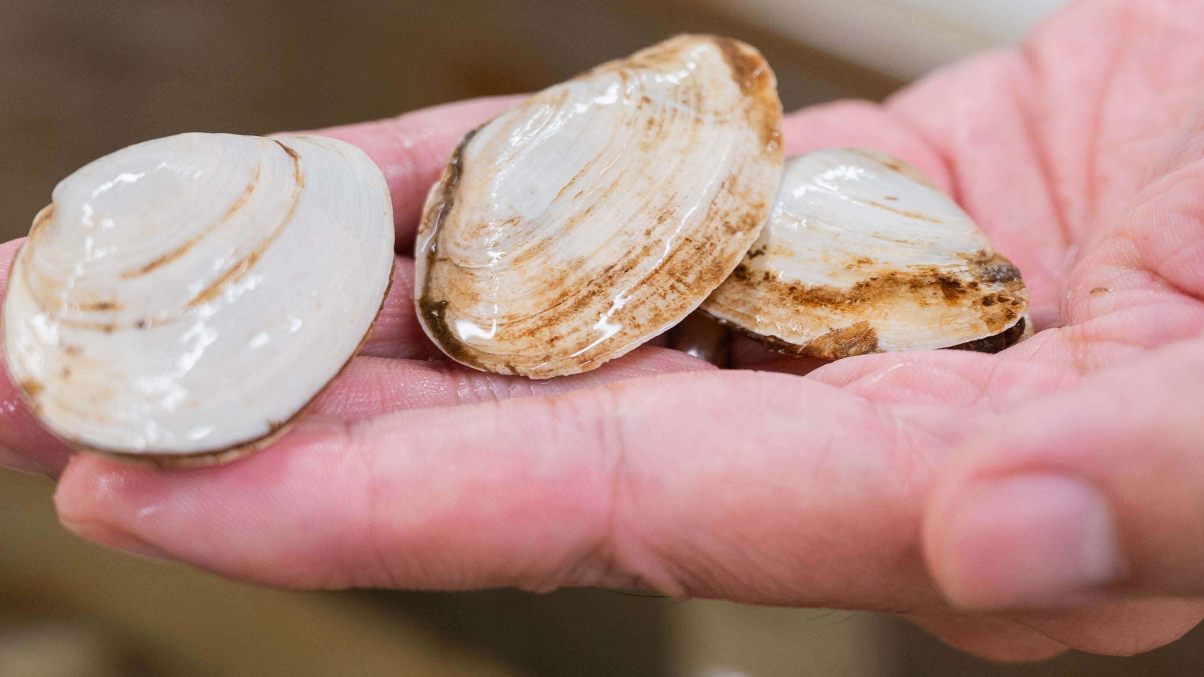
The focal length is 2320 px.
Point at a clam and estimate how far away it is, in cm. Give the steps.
Location: (196, 291)
Edges: (17, 382), (388, 193)
Apparent span = √((388 − 17)² + (382 − 193)²) = 416 px
Actual span ≈ 4.3 cm
Depth = focal length × actual span / apparent span = 2320 × 4.3 / 416 = 24.0 cm
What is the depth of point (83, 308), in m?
0.235
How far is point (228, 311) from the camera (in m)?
0.236
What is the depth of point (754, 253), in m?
0.273
